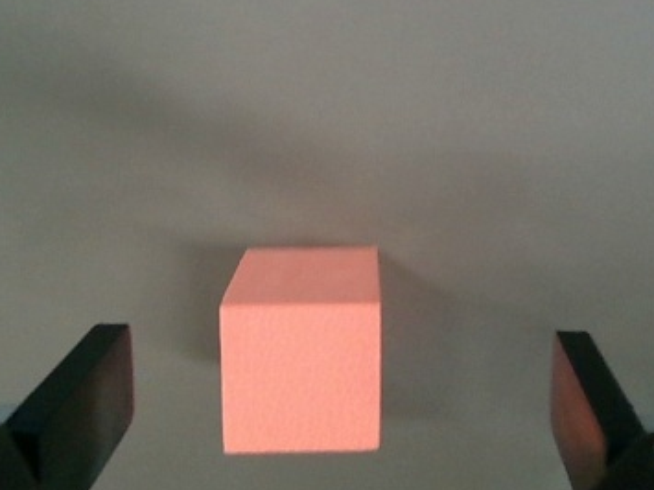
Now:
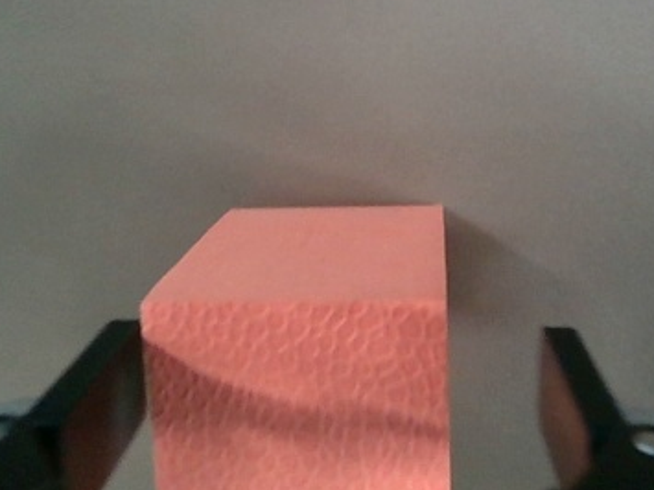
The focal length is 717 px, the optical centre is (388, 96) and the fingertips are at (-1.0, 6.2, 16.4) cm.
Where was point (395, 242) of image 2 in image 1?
[349, 269]
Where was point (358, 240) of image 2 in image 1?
[326, 271]
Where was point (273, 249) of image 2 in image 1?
[279, 280]
